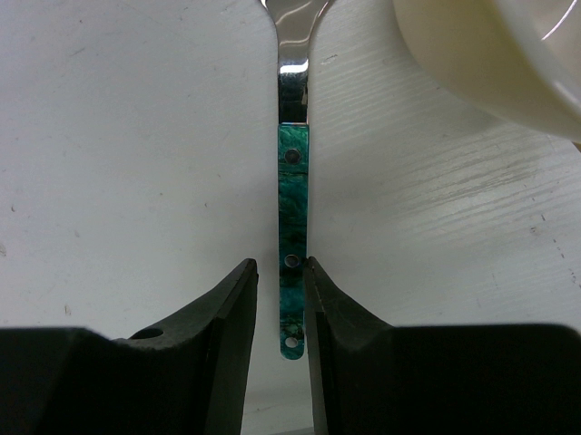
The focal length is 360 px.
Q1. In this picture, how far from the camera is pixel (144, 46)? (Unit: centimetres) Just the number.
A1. 14.2

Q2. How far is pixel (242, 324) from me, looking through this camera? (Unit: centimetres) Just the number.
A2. 11.1

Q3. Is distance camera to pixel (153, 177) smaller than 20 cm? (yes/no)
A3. Yes.

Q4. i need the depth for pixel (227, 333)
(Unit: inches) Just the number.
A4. 3.4

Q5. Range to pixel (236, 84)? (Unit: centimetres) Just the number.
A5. 14.4

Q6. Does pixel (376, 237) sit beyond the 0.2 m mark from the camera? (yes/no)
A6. No.

